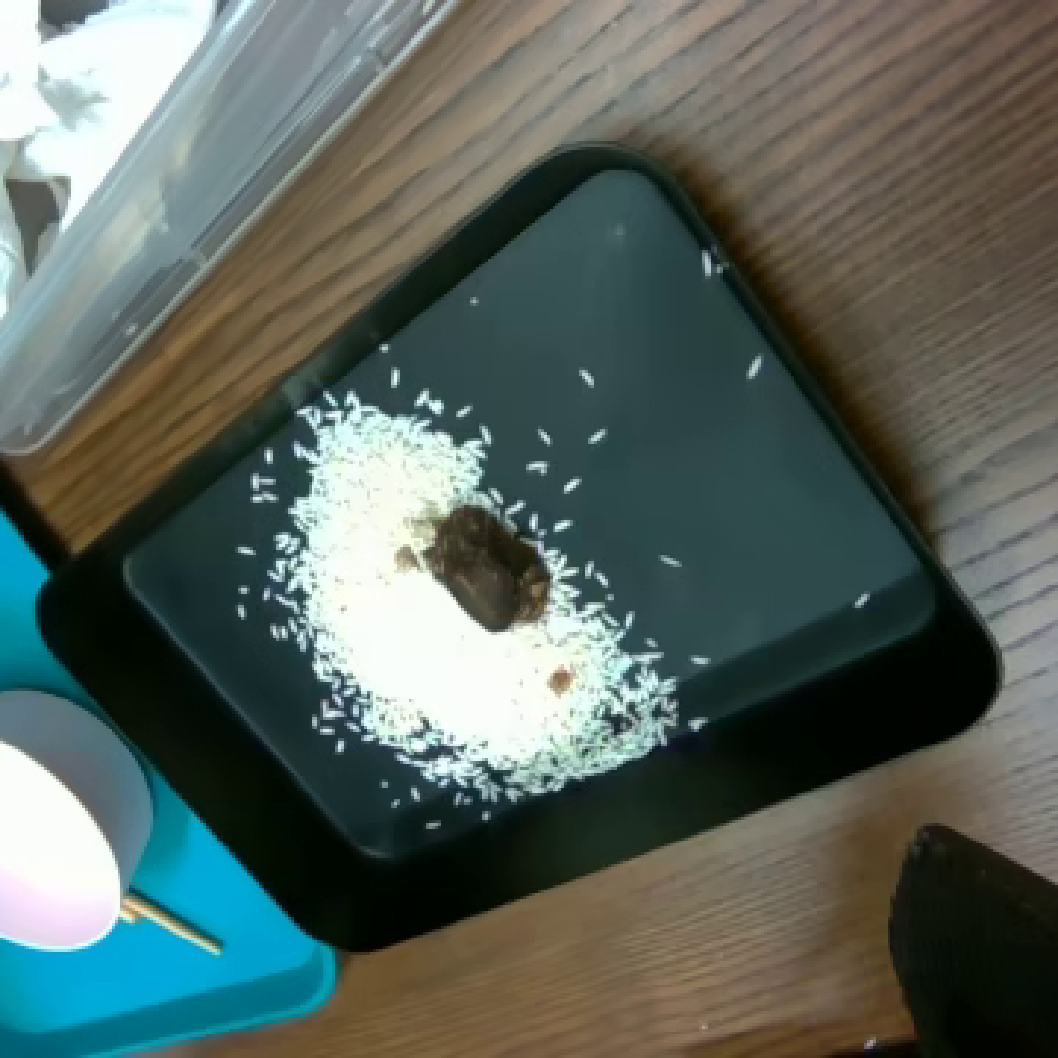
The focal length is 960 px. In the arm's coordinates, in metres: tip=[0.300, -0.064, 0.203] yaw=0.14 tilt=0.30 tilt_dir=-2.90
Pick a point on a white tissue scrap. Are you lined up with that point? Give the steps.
White tissue scrap: pixel (119, 60)
Spot straight below the gripper: (649, 340)
Offset right in the image ≈ -0.148 m
Offset up in the image ≈ 0.071 m
Image right, in the arm's axes = (cos(yaw), sin(yaw)) = (cos(0.14), sin(0.14)) = (0.990, 0.140)
Image up, in the arm's axes = (-sin(yaw), cos(yaw)) = (-0.140, 0.990)
Move = offset right × image right + offset up × image up = -0.148 × (0.990, 0.140) + 0.071 × (-0.140, 0.990) = (-0.156, 0.050) m
New position = tip + move = (0.300, -0.064) + (-0.156, 0.050) = (0.144, -0.014) m
Distance to move = √((-0.156)² + 0.050²) = 0.164 m
Lined up (within 0.02 m)? 0.164 ≥ 0.02, so no
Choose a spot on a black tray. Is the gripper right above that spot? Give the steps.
Black tray: pixel (574, 283)
Spot straight below the gripper: (649, 340)
Offset right in the image ≈ -0.022 m
Offset up in the image ≈ 0.014 m
Image right, in the arm's axes = (cos(yaw), sin(yaw)) = (cos(0.14), sin(0.14)) = (0.990, 0.140)
Image up, in the arm's axes = (-sin(yaw), cos(yaw)) = (-0.140, 0.990)
Move = offset right × image right + offset up × image up = -0.022 × (0.990, 0.140) + 0.014 × (-0.140, 0.990) = (-0.024, 0.011) m
New position = tip + move = (0.300, -0.064) + (-0.024, 0.011) = (0.276, -0.053) m
Distance to move = √((-0.024)² + 0.011²) = 0.026 m
Lined up (within 0.02 m)? 0.026 ≥ 0.02, so no
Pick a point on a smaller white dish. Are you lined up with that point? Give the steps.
Smaller white dish: pixel (19, 768)
Spot straight below the gripper: (649, 340)
Offset right in the image ≈ -0.219 m
Offset up in the image ≈ -0.177 m
Image right, in the arm's axes = (cos(yaw), sin(yaw)) = (cos(0.14), sin(0.14)) = (0.990, 0.140)
Image up, in the arm's axes = (-sin(yaw), cos(yaw)) = (-0.140, 0.990)
Move = offset right × image right + offset up × image up = -0.219 × (0.990, 0.140) + (-0.177) × (-0.140, 0.990) = (-0.192, -0.206) m
New position = tip + move = (0.300, -0.064) + (-0.192, -0.206) = (0.108, -0.270) m
Distance to move = √((-0.192)² + (-0.206)²) = 0.282 m
Lined up (within 0.02 m)? 0.282 ≥ 0.02, so no
